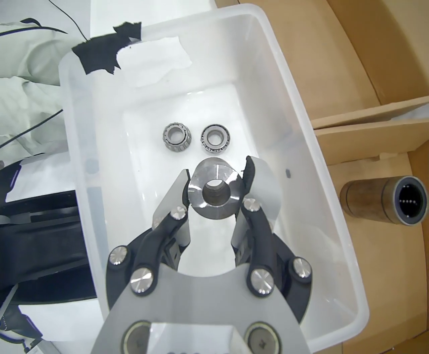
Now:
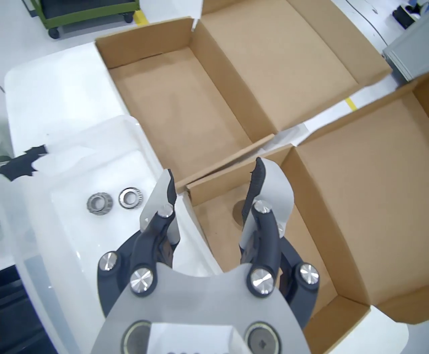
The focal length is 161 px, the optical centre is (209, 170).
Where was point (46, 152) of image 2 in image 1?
[139, 37]
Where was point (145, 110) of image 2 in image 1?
hidden
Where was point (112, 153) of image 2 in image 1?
[204, 77]
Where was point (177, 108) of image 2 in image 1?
[289, 40]
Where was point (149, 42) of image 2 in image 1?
out of view
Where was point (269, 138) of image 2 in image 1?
[426, 99]
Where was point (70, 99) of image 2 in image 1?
[161, 13]
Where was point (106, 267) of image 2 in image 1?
on the gripper
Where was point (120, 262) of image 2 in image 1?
on the gripper
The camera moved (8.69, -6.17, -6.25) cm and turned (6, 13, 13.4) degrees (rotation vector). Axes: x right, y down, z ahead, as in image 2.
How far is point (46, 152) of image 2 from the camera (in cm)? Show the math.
In image 1: (139, 37)
Lens distortion: too large to triangulate
Depth ≈ 19.1 cm
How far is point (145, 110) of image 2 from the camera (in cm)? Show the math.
In image 1: hidden, so can't triangulate
Depth ≈ 32.1 cm
